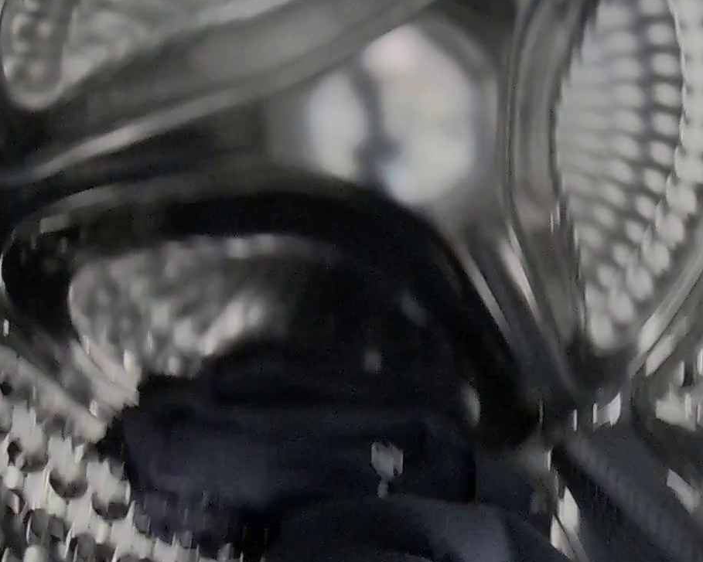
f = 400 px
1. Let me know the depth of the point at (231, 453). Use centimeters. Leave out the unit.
22.2
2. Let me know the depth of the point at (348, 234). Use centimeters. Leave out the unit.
20.7
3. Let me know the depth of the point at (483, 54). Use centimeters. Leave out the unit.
16.2
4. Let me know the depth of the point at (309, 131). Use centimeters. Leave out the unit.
18.3
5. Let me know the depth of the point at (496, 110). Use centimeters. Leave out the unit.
17.2
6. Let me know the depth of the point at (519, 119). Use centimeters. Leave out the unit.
17.4
